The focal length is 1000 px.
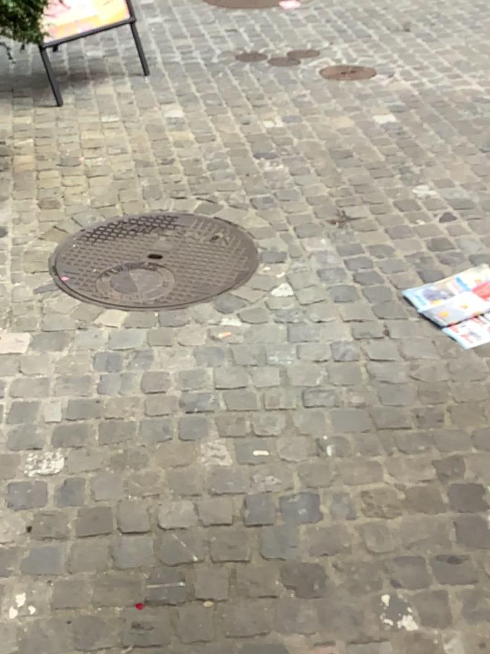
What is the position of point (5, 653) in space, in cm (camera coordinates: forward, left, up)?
(205, 48, -66)

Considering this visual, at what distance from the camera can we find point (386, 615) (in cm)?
214

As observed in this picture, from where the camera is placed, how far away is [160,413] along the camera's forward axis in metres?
2.68

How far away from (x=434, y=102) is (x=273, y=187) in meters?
1.20

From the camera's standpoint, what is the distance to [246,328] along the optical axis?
3026 millimetres

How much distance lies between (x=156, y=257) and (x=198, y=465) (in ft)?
3.52

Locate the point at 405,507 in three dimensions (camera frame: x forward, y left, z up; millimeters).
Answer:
(2402, -377, -421)

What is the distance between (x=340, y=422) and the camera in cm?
265

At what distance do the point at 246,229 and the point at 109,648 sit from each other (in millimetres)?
1838

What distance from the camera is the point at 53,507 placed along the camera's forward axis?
2.39 metres

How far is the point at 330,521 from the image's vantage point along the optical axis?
237 cm

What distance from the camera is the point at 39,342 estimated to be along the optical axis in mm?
2961

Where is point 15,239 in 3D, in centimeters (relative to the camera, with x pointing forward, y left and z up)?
(353, 82, 31)

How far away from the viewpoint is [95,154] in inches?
165

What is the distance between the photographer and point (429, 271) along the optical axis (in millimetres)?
3294
